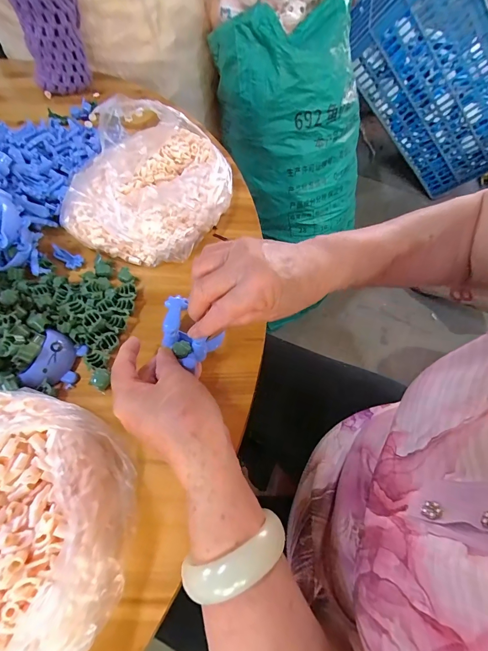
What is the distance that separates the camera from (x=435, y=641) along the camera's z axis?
0.145 meters

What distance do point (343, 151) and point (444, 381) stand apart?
748 millimetres

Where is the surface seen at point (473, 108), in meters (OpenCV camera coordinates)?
(0.910, -0.863, 1.264)

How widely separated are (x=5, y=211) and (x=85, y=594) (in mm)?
342

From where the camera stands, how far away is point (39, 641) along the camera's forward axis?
0.175 meters

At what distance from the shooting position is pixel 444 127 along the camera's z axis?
4.365 ft

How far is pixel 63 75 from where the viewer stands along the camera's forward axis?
57.0 centimetres

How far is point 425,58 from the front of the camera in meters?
1.237

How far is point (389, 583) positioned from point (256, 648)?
0.265 feet

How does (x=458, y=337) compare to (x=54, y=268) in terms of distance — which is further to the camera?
(x=458, y=337)

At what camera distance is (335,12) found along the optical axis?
0.628 m

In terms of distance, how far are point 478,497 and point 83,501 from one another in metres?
0.242

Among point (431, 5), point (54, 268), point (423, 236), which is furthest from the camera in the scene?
point (431, 5)

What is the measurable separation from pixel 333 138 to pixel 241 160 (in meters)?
0.224

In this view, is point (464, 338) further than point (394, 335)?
Yes

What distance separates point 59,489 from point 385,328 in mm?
1152

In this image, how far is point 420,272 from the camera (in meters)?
0.314

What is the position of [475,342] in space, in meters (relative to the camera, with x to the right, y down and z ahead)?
(0.168, 0.012, 0.231)

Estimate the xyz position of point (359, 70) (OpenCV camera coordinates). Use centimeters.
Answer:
(45.8, -101.0, 126.0)

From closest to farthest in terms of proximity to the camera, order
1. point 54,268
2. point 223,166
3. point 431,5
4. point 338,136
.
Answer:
point 54,268 < point 223,166 < point 338,136 < point 431,5

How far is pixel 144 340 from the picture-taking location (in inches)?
12.75

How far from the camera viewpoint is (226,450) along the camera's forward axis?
0.690 ft

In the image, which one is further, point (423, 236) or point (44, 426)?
point (423, 236)
